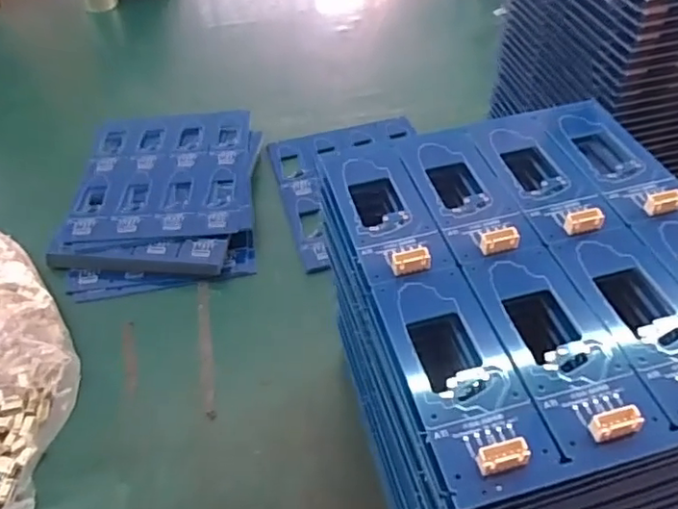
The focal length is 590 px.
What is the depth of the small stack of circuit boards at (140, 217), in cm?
59.0
